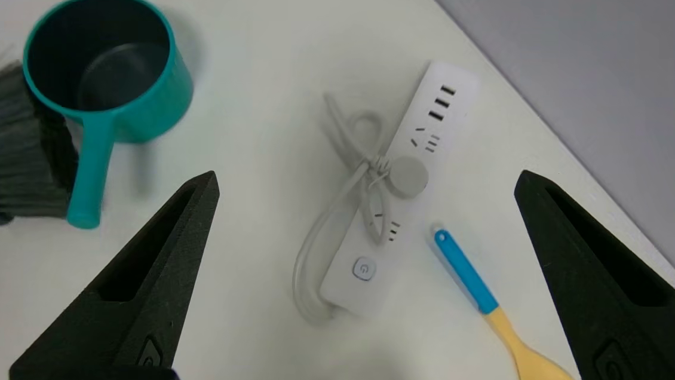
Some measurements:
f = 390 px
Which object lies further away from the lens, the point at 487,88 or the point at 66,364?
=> The point at 487,88
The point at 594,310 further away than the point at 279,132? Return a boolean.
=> False
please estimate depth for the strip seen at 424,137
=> Roughly 34.5 cm
